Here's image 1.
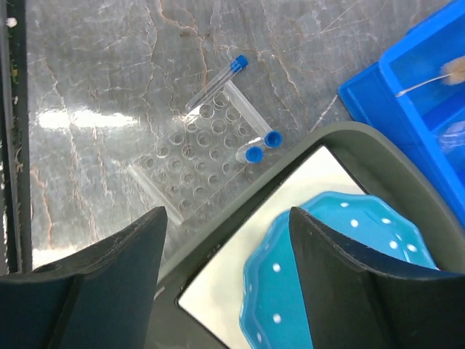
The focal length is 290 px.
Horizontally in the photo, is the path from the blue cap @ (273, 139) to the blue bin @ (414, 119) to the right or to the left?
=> Right
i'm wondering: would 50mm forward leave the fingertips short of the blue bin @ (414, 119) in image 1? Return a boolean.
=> True
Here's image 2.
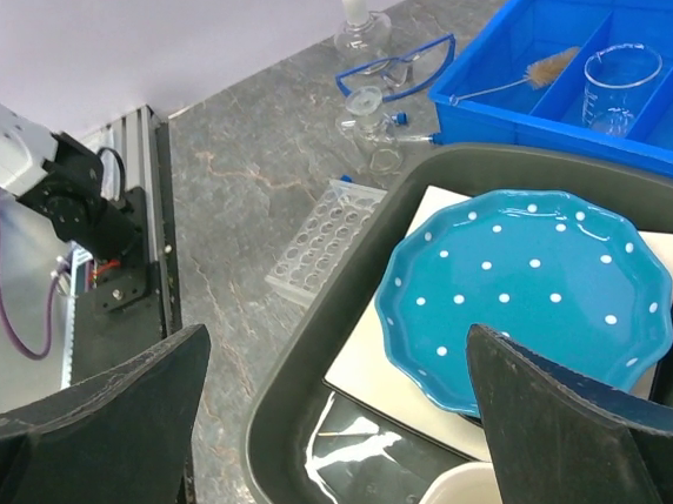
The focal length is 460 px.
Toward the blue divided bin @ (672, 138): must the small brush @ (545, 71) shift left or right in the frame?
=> Right
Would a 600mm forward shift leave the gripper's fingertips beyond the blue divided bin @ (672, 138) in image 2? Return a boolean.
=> True
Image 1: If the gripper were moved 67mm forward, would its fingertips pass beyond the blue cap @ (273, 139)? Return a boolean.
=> False
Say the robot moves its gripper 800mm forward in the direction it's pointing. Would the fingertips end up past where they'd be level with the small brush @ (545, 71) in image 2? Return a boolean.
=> True
